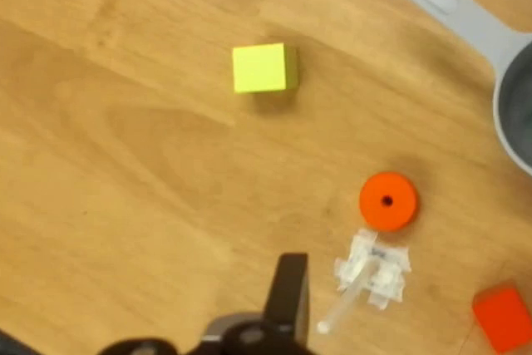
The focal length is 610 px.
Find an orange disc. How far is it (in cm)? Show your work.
Position in the image: (391, 213)
Opposite edges: (358, 202), (419, 202)
Span in pixels = 419 - 358 = 61 px
Actual span ≈ 3.8 cm
Depth = focal length × actual span / span in pixels = 610 × 3.8 / 61 = 38.0 cm
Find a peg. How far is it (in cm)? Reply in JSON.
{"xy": [349, 297], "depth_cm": 34.3}
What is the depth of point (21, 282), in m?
0.46
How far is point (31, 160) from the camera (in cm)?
45.2
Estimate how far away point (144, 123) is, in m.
0.43
